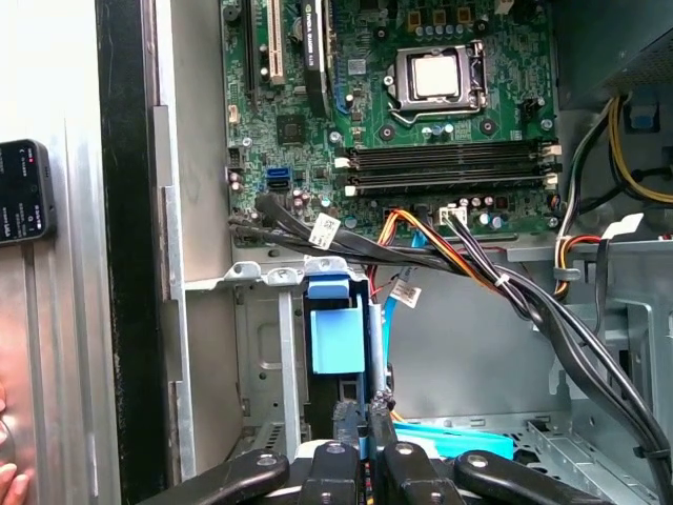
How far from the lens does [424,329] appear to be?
327 mm

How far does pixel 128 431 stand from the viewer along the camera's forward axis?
15.5cm

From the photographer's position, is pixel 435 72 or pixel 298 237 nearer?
pixel 298 237

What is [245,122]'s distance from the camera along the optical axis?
0.312 metres

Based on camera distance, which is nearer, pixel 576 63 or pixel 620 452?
pixel 620 452

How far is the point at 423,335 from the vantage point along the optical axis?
327 mm

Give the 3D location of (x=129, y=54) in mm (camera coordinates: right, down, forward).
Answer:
(-78, -77, 155)

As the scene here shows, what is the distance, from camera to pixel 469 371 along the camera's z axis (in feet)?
1.071

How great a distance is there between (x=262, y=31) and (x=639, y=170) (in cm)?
30.5

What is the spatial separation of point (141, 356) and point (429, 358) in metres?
0.230

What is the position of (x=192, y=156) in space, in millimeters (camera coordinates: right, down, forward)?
(-86, -61, 249)

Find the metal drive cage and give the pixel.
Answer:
(276,359)

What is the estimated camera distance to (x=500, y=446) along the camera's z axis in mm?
187

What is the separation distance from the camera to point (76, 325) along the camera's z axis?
333 millimetres

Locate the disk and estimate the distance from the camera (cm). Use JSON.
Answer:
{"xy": [337, 339], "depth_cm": 17.0}

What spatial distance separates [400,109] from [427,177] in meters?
0.055

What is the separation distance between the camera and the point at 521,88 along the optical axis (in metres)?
0.307

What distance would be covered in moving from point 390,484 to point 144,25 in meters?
0.176

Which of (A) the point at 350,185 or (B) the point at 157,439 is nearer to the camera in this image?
(B) the point at 157,439
